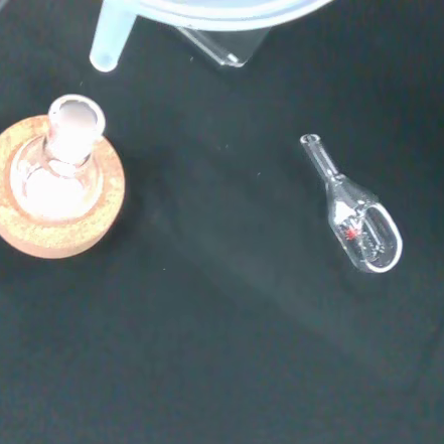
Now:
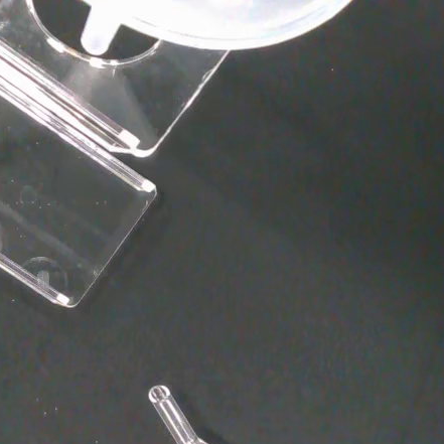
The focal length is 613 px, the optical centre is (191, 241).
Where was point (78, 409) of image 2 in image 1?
[245, 144]
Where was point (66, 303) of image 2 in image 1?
[232, 63]
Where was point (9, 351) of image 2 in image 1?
[191, 96]
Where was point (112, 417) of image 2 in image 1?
[271, 153]
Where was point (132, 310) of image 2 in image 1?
[283, 73]
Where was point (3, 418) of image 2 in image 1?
[190, 145]
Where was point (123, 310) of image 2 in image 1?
[276, 73]
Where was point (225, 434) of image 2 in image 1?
[359, 175]
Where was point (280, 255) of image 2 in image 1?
[403, 40]
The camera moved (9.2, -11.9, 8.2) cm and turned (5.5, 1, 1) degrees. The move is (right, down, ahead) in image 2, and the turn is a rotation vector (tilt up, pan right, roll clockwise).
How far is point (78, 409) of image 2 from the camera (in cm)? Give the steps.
In image 1: (245, 144)
Lens distortion: small
With the camera's turn undone = (245, 144) rotated by (-5.5, -1, -1) degrees = (233, 203)
Shift in y = 203 − 409 = -206 px
Pixels from centre = 203 − 241 = -38 px
Depth = (focal length × move down − pixels from centre × move ahead) ÷ shift = (613 × (-11.9) − (-38) × 8.2) ÷ (-206) = (-7294.7 − (-311.6)) ÷ (-206) = -6983.1 ÷ (-206) = 33.9 cm
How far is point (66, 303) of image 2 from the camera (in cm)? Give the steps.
In image 1: (232, 63)
Lens distortion: small
With the camera's turn undone = (232, 63) rotated by (-5.5, -1, -1) degrees = (218, 125)
Shift in y = 125 − 303 = -178 px
Pixels from centre = 125 − 241 = -116 px
Depth = (focal length × move down − pixels from centre × move ahead) ÷ shift = (613 × (-11.9) − (-116) × 8.2) ÷ (-178) = (-7294.7 − (-951.2)) ÷ (-178) = -6343.5 ÷ (-178) = 35.6 cm
